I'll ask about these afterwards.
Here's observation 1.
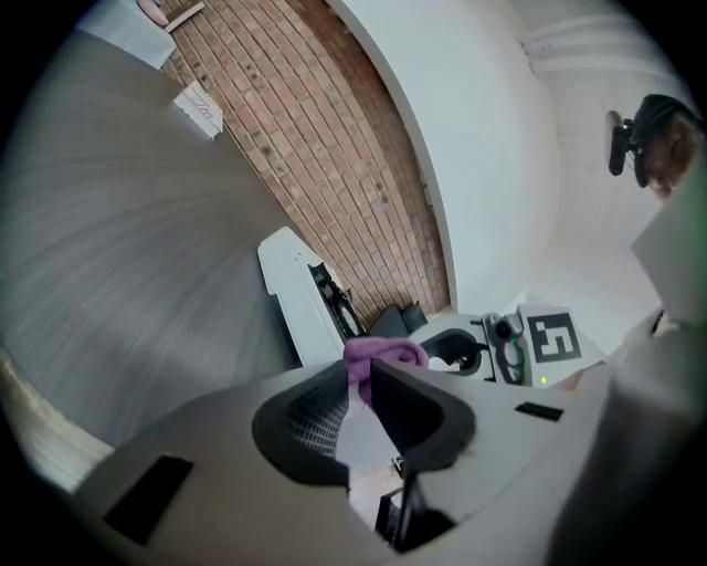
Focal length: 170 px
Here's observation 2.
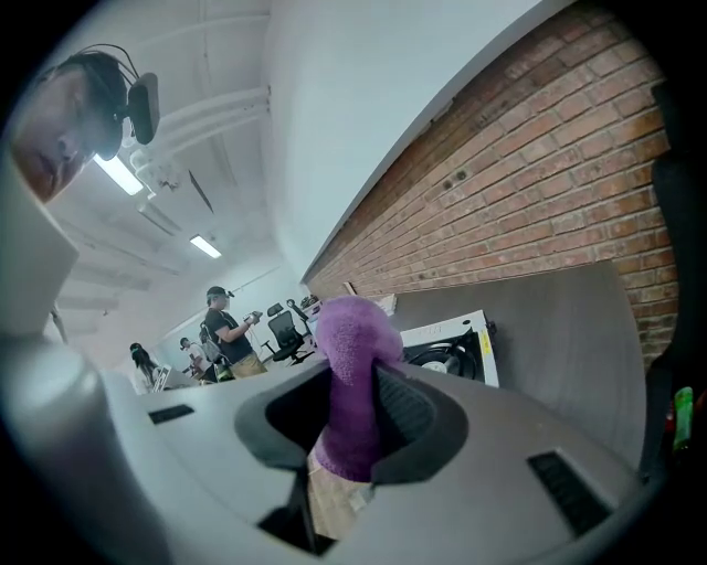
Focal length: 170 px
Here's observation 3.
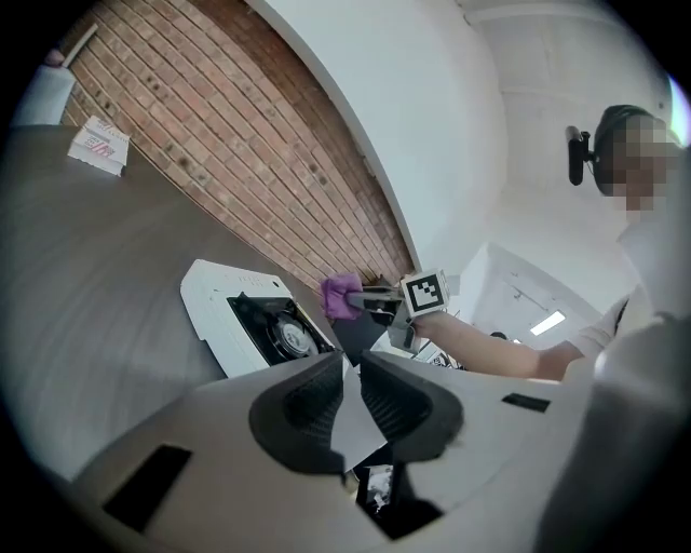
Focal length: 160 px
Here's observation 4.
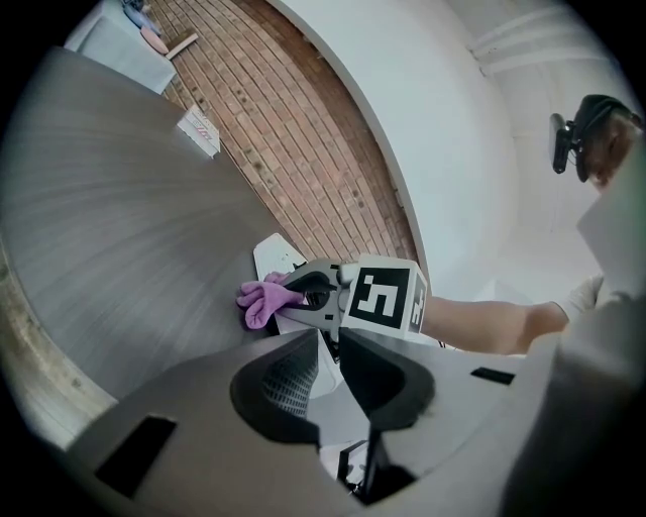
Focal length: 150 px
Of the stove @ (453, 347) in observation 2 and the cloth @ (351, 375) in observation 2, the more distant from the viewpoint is the stove.
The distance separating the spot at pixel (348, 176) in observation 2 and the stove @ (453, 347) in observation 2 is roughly 89.8cm.
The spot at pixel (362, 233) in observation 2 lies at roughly 122.4cm from the camera.
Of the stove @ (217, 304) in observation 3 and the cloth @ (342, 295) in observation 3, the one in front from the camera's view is the stove.
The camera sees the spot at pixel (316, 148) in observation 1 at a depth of 59.0cm.
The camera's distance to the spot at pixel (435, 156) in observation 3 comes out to 72.1cm.
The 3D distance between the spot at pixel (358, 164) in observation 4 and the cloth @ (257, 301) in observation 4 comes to 82.3cm.
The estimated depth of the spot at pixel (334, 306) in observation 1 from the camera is 29.9cm.
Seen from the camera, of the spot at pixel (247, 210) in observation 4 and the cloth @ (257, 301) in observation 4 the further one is the spot at pixel (247, 210) in observation 4.
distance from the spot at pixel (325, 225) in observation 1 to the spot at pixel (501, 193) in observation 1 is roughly 108.2cm
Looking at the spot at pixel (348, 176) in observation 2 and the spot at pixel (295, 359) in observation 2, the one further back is the spot at pixel (295, 359) in observation 2.
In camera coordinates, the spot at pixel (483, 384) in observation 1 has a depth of 6.1cm.
